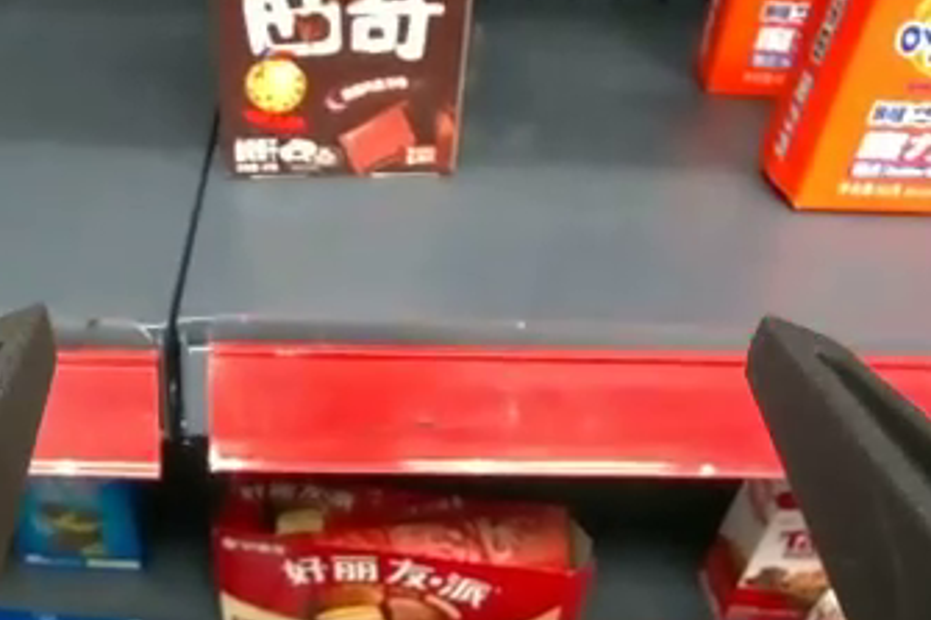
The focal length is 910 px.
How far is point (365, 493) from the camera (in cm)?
58.2
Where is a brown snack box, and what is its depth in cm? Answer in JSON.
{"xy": [345, 12], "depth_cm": 28.7}
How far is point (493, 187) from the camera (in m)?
0.32
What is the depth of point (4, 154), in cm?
33.3
